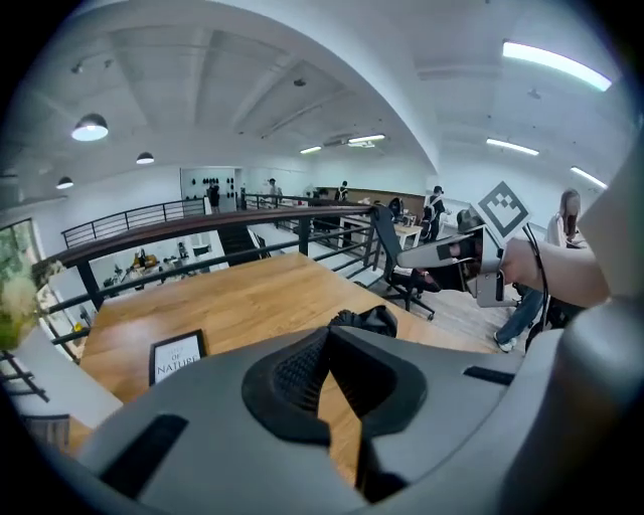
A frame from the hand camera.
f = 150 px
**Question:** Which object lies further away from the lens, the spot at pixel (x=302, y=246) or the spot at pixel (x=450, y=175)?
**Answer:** the spot at pixel (x=450, y=175)

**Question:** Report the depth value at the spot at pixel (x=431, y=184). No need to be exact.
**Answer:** approx. 4.0 m

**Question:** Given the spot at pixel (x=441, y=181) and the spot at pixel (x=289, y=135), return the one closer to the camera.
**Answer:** the spot at pixel (x=441, y=181)

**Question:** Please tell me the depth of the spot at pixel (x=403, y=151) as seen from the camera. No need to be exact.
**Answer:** approx. 4.3 m

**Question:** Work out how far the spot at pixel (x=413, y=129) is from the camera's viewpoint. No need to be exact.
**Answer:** approx. 1.7 m

